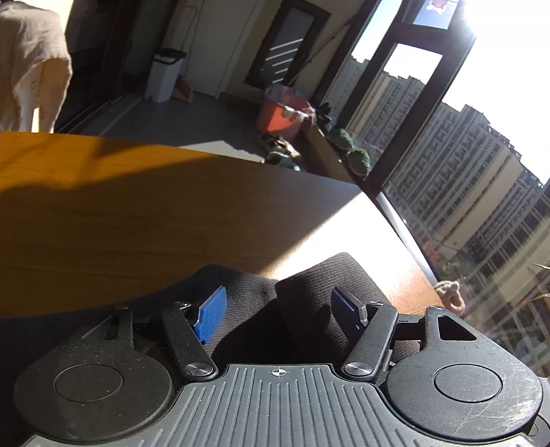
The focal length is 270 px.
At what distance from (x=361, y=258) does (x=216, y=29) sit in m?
2.325

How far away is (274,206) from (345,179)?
1320 millimetres

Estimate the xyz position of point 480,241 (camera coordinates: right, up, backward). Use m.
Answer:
(0.839, -0.072, -0.871)

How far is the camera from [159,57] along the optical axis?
1.485 meters

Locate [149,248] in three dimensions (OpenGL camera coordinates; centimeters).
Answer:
(-9.8, -1.9, -19.3)

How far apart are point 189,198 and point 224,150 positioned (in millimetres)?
1371

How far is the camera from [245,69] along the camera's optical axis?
2.162m

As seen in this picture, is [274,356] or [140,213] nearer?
[274,356]

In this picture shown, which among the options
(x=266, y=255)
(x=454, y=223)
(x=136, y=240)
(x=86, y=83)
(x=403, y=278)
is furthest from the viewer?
(x=86, y=83)

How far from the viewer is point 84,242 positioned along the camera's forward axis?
0.167 m

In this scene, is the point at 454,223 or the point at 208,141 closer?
the point at 454,223

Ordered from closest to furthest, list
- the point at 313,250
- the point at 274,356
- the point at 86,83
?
the point at 274,356 < the point at 313,250 < the point at 86,83

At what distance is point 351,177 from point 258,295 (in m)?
1.427

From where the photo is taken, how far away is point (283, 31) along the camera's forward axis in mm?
1965

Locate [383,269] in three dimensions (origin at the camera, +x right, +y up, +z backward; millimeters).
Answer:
(135, -57, -313)

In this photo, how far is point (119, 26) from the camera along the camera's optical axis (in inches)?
39.46

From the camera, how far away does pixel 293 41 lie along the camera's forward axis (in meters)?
2.033

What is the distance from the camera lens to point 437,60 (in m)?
1.098

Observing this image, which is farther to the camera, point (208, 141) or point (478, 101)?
point (208, 141)

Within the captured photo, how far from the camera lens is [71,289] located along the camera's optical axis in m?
0.137

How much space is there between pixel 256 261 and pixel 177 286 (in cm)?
8.1

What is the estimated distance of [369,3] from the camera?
1.736 m

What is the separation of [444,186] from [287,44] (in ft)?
6.143
